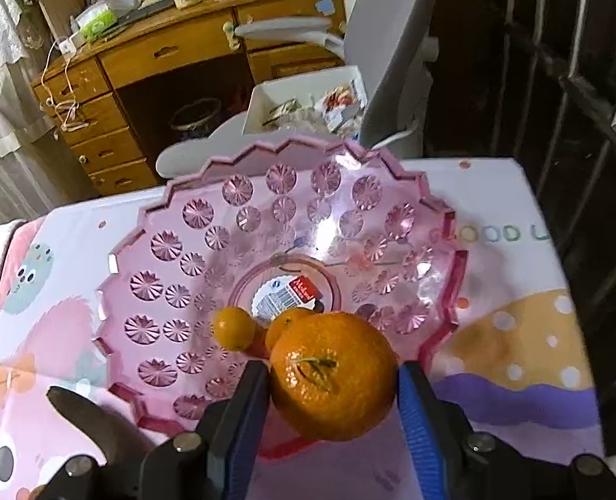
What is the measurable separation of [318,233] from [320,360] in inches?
9.28

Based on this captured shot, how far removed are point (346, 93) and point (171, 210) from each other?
0.574 metres

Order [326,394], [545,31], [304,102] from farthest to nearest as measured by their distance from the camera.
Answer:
[304,102]
[545,31]
[326,394]

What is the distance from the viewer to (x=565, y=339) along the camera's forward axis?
0.789 feet

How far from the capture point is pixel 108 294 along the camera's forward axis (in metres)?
0.271

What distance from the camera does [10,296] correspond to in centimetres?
40.8

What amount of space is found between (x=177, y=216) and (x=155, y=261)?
0.162 ft

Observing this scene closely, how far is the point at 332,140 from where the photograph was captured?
33.1 cm

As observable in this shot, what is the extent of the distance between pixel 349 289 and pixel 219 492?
0.818 ft

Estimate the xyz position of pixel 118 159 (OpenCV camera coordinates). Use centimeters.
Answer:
(-75.4, -36.7, 133.8)

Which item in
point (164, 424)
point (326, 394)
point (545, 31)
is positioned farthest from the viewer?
point (545, 31)

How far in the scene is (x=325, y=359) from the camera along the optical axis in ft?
0.372

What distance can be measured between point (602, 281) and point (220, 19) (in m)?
1.104

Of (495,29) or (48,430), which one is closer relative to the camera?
(48,430)

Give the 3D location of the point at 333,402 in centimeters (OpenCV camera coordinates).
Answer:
(0.7, 4.6, 10.8)

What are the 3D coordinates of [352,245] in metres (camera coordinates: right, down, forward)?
(0.038, -0.004, 0.324)

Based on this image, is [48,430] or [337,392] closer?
[337,392]

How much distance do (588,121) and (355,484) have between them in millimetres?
480

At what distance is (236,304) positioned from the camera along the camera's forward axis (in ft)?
1.057

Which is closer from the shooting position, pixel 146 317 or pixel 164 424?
pixel 164 424

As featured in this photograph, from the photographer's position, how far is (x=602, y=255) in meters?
0.368

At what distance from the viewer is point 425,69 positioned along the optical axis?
0.525 metres

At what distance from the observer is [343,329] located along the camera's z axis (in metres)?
0.120
